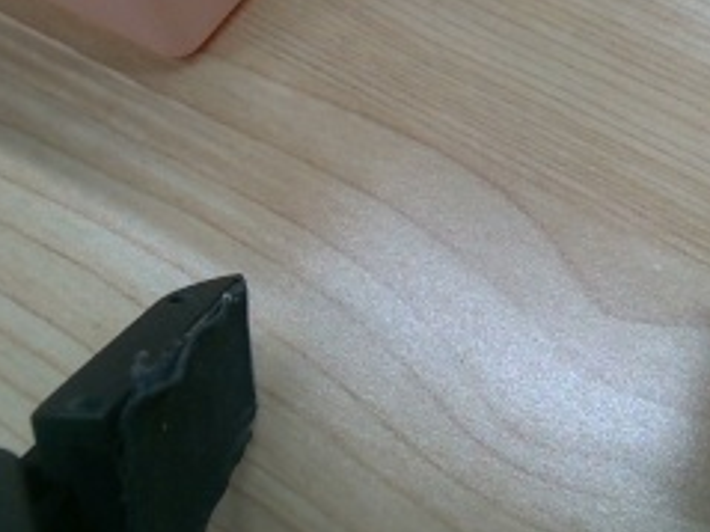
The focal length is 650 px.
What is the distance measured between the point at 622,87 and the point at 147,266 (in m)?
0.09

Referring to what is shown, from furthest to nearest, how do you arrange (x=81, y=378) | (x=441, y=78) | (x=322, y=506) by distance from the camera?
1. (x=441, y=78)
2. (x=322, y=506)
3. (x=81, y=378)

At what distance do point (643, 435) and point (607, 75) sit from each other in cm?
6.7

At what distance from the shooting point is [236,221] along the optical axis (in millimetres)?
118

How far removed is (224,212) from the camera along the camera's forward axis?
0.391 ft

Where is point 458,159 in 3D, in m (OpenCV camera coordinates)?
(0.019, -0.019, 0.116)

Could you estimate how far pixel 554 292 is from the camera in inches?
4.14

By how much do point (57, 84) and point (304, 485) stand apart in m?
0.09

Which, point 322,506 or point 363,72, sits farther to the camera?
point 363,72

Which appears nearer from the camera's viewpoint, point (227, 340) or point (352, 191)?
point (227, 340)

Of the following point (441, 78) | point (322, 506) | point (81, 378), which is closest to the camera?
point (81, 378)

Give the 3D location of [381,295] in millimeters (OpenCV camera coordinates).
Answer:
(5, 5, 110)

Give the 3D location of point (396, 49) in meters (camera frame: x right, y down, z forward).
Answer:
(0.008, -0.042, 0.127)

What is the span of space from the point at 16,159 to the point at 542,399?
105 mm

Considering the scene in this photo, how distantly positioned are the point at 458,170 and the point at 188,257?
0.163ft

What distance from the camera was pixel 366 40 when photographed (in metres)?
0.13

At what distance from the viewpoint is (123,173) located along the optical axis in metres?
0.12

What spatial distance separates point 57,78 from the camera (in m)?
0.14

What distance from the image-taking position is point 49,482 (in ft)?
0.21

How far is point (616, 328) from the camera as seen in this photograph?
102mm

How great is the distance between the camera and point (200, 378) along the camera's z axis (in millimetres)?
77

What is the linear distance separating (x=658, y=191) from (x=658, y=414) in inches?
1.55

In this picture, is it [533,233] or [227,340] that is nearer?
[227,340]
